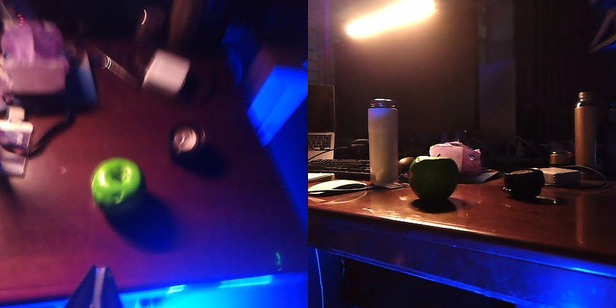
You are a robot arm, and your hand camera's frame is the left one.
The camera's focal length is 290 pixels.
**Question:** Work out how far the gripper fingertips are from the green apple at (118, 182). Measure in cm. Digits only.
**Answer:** 31.1

